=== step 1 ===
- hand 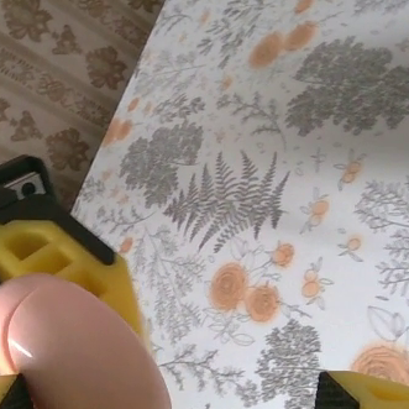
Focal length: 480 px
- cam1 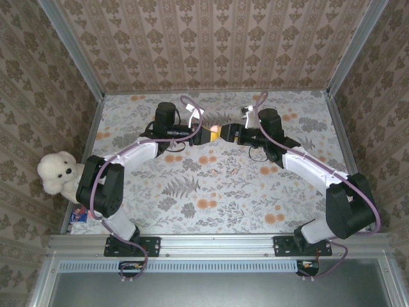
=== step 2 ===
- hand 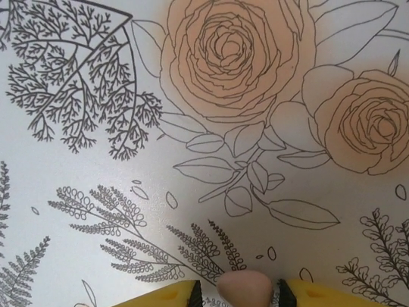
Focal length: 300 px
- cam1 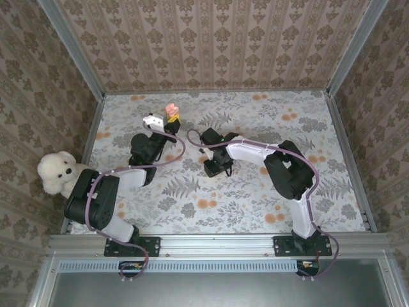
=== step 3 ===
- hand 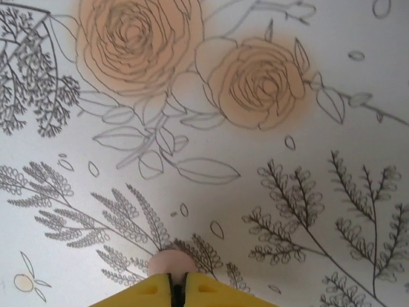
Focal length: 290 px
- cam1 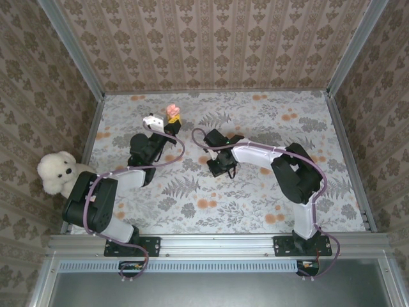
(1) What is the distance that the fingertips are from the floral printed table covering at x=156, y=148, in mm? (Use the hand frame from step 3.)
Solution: approximately 46 mm
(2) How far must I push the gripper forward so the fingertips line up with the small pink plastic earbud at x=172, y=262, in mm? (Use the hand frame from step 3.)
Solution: approximately 10 mm
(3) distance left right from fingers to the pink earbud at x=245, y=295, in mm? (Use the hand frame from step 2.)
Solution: 1 mm to the right
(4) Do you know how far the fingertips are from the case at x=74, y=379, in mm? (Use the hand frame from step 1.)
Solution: approximately 21 mm
